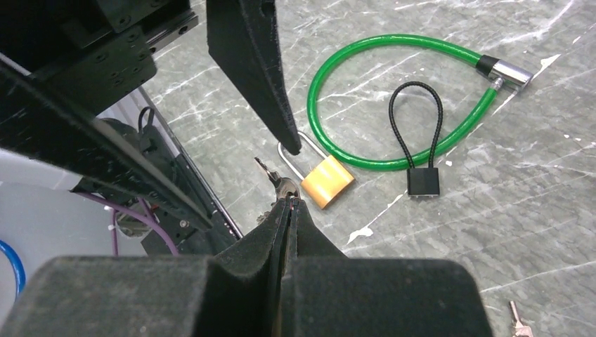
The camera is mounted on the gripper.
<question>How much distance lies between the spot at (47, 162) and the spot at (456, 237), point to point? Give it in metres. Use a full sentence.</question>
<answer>As the crow flies, the spot at (47, 162) to the spot at (456, 237) is 0.358 metres.</answer>
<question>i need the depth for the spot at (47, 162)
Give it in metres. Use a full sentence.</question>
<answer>From the viewpoint of this photo, the spot at (47, 162) is 0.094 metres away.</answer>
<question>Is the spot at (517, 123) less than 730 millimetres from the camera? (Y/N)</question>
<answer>Y.</answer>
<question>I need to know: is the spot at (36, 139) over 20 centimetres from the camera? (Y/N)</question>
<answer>N.</answer>
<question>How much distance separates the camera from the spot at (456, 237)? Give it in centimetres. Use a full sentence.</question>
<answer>The z-distance from the camera to the spot at (456, 237) is 33.7 centimetres.</answer>
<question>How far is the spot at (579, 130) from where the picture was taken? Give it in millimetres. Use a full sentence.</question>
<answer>The spot at (579, 130) is at a depth of 325 millimetres.</answer>
